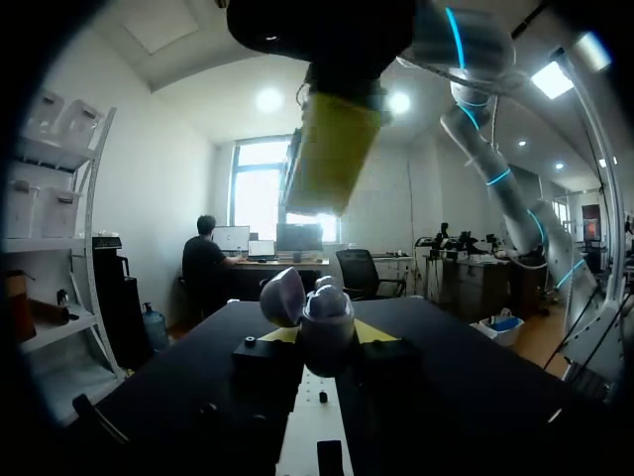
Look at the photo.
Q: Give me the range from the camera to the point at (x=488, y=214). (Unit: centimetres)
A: about 241 centimetres
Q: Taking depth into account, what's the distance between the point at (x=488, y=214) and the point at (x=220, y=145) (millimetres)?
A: about 4292 millimetres
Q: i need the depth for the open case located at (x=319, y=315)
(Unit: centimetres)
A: about 8 centimetres
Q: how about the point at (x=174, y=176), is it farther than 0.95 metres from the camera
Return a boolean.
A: true
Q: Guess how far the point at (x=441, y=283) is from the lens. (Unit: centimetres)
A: about 207 centimetres
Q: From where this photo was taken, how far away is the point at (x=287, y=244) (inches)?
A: about 92 inches
